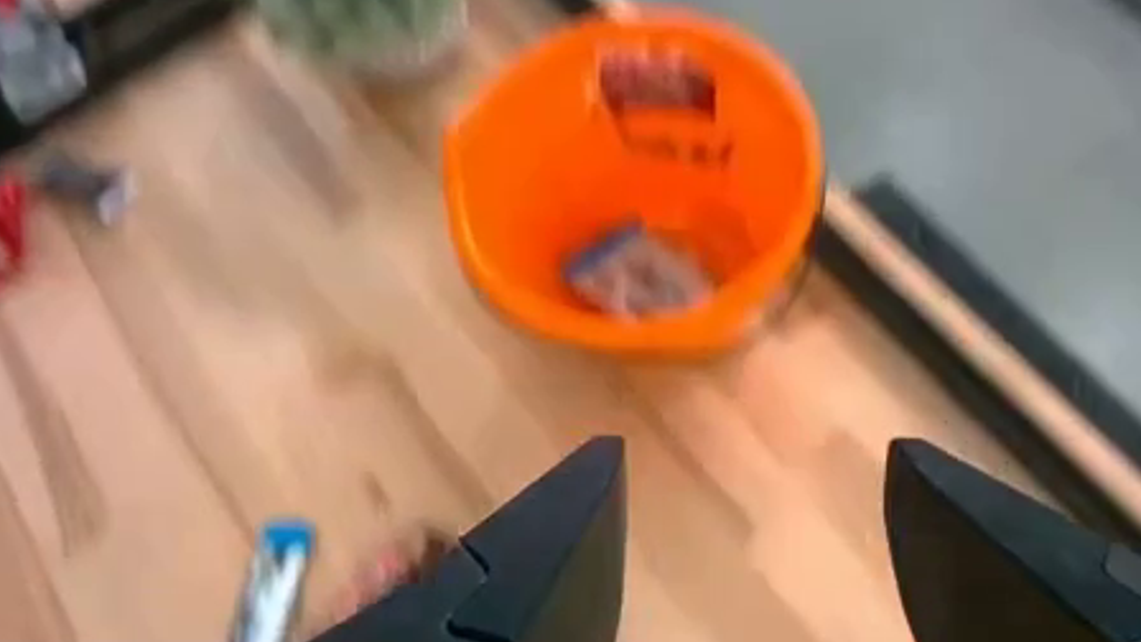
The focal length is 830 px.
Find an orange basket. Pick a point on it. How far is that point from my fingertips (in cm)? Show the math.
Where the fingertips would meet: at (778, 484), depth ≈ 10.9 cm
Orange basket: at (564, 169), depth ≈ 44.8 cm
Forward = object depth - fingertip depth = 44.8 - 10.9 = 33.9 cm
Right of the fingertips ≈ -8.3 cm
Down from the fingertips ≈ -11.3 cm
Total distance = sqrt(forward^2 + right^2 + down^2) = sqrt(33.9^2 + (-8.3)^2 + (-11.3)^2) = 36.7 cm
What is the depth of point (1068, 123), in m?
1.460
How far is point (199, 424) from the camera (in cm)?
48.6
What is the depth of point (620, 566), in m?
0.099
